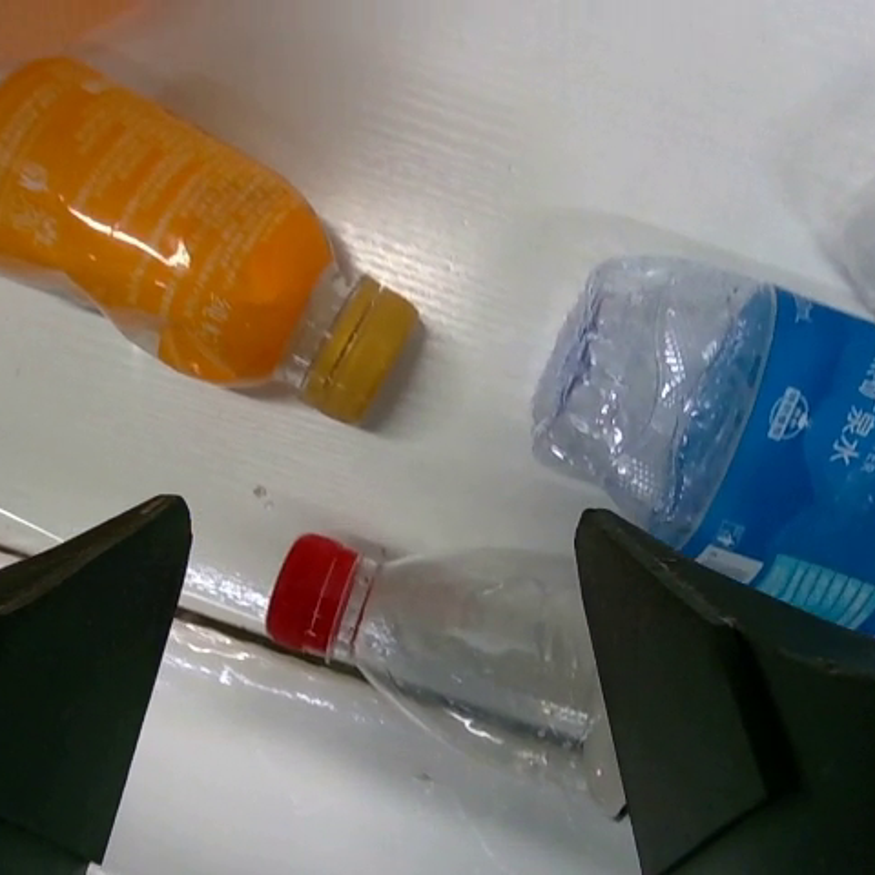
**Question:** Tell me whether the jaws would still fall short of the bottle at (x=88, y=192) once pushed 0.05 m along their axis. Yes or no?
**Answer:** yes

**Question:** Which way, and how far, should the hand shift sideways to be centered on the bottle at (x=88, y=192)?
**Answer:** 7 cm to the left

